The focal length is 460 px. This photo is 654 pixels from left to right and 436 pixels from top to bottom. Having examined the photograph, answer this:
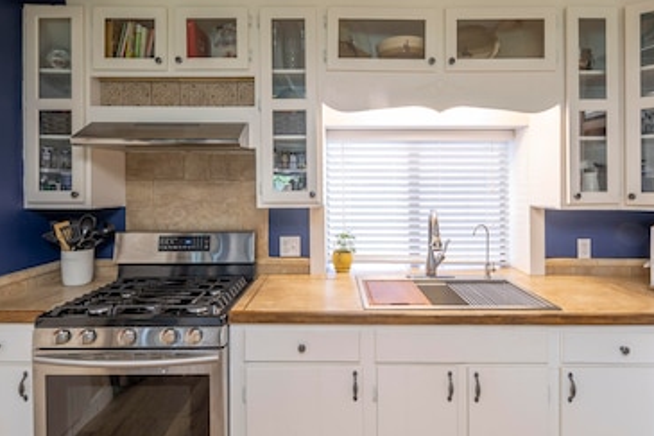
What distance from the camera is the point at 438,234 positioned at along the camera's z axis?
2526 mm

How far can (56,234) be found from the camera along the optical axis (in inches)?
93.7

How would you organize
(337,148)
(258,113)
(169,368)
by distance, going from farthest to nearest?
(337,148) → (258,113) → (169,368)

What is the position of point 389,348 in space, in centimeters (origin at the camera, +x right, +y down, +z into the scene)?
(26, 52, 192)

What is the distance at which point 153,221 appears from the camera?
2.62 m

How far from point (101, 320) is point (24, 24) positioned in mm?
1491

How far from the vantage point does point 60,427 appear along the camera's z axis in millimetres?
1951

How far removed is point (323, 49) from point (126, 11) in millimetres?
967

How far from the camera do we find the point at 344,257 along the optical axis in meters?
2.58

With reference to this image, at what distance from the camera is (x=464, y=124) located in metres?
2.49

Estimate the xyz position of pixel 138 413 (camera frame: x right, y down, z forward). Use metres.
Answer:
(-0.71, 0.74, 1.91)

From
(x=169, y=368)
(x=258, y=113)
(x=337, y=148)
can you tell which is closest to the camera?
(x=169, y=368)

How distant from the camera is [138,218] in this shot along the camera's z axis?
8.59ft

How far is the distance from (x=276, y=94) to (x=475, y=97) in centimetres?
97

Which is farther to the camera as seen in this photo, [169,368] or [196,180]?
[196,180]

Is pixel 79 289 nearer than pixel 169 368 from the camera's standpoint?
No

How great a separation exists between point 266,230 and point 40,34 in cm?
146

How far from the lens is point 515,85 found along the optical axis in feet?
7.02

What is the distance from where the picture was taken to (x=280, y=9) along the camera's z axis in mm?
2166

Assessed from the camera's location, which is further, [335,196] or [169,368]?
[335,196]

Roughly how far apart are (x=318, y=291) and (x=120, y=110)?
130 centimetres

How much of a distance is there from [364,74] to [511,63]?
0.71m

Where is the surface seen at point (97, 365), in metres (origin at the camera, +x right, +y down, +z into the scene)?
(-0.86, 0.54, 1.88)
